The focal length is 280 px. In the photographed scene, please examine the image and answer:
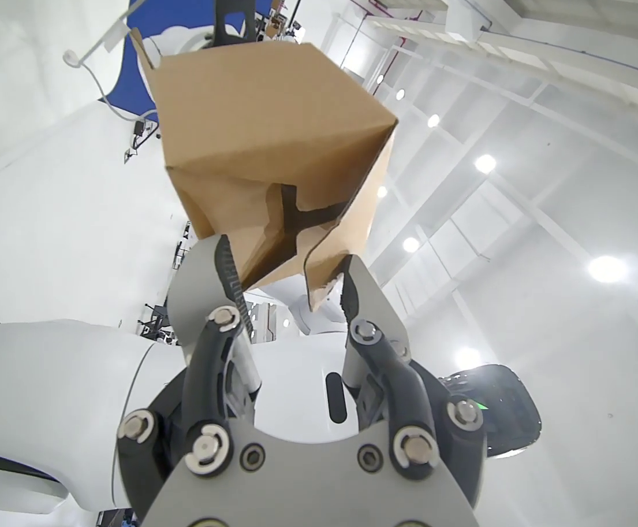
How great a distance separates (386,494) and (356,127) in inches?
4.19

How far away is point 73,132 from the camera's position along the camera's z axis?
63.78 inches

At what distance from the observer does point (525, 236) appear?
352.0 cm

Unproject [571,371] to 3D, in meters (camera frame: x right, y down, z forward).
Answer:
(2.626, 1.117, 2.761)

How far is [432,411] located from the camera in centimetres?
7.1

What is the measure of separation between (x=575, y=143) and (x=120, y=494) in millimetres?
4712

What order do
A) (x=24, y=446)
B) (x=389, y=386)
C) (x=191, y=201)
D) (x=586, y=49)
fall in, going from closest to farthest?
(x=389, y=386) < (x=191, y=201) < (x=24, y=446) < (x=586, y=49)

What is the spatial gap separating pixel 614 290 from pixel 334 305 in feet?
11.623

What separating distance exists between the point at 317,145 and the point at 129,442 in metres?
0.101

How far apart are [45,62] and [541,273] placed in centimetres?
421.9

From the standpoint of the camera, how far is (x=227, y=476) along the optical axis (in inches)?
2.18

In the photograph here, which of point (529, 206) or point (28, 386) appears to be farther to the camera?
point (529, 206)

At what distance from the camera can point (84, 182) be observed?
6.460 feet

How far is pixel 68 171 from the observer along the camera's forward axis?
171.4cm

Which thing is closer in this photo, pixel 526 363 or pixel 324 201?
pixel 324 201

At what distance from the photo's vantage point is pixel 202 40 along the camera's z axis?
21.9 cm

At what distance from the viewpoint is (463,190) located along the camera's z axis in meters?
4.612

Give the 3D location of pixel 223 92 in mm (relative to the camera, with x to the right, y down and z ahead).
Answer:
(-40, -72, 113)

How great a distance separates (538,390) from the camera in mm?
2980

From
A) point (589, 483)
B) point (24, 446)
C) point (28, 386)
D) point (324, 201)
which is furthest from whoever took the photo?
point (589, 483)

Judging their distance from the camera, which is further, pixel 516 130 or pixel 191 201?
pixel 516 130

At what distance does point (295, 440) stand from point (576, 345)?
3701 mm

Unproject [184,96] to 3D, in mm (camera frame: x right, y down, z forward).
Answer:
(-56, -70, 111)
